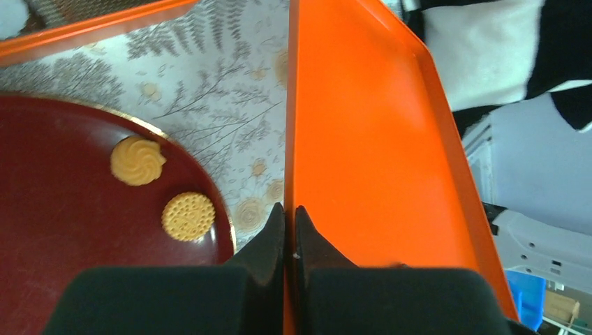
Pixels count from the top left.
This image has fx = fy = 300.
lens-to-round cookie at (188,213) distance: 28 centimeters
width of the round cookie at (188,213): 5 centimeters
